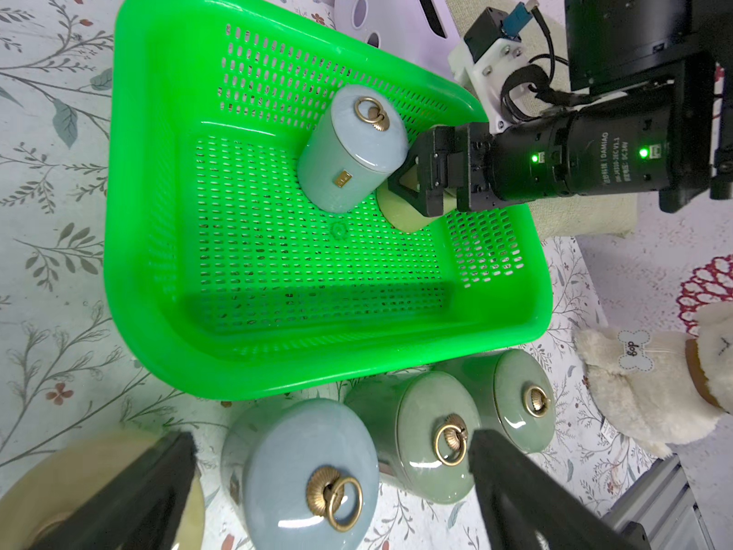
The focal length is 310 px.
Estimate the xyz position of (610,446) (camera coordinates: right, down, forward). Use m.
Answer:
(0.362, 0.240, 0.497)

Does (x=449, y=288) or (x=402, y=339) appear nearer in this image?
(x=402, y=339)

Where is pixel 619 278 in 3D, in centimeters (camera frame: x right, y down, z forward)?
(49.7, 0.6, 65.7)

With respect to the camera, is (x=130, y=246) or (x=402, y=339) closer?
(x=130, y=246)

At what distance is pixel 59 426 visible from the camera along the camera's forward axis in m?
0.172

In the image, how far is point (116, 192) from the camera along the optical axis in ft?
0.456

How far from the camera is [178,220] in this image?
23.3 centimetres

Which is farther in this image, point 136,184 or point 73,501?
point 136,184

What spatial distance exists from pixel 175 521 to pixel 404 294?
28.5 centimetres

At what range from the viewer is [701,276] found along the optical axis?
22.58 inches

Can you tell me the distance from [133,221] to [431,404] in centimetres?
20.8

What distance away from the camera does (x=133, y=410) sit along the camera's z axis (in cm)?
19.3

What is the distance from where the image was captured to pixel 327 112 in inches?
10.04

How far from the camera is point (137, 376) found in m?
0.199

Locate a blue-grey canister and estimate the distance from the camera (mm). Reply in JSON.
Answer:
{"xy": [350, 153], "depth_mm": 250}

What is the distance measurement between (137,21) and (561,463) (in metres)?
0.593

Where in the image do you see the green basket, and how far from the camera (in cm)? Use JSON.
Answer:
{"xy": [350, 371], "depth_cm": 18.0}

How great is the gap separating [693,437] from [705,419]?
3.5 centimetres

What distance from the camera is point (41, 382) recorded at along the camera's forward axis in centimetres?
17.3
